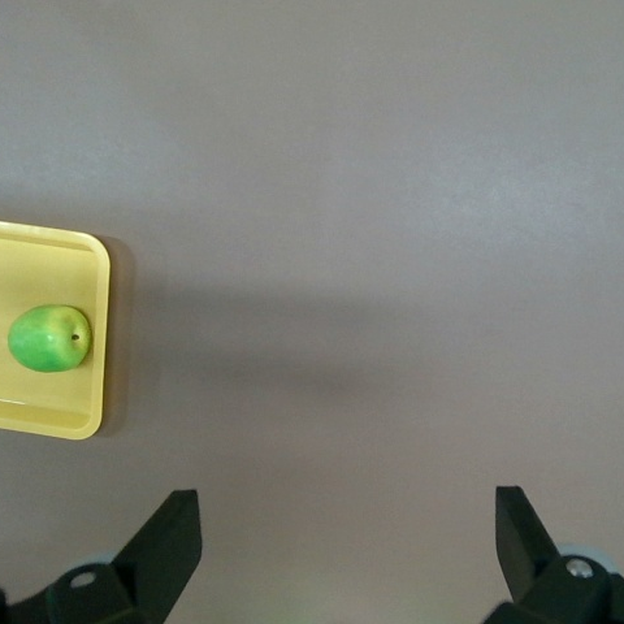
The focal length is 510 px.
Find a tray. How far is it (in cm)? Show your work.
Location: (18, 267)
Edge pixels: (35, 226), (35, 433)
Span in the image = 433 - 226 = 207 px
Real span ~ 26.6 cm
Distance from the camera = focal length * real span / span in the image = 510 * 26.6 / 207 = 65.5 cm
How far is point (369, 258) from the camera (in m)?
0.610
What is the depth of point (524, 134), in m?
0.575
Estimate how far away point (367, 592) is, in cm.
67.7
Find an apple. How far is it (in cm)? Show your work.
Location: (50, 338)
Edge pixels: (49, 306), (49, 371)
Span in the image = 371 - 306 = 65 px
Real span ~ 7.7 cm
Distance from the camera = focal length * real span / span in the image = 510 * 7.7 / 65 = 60.4 cm
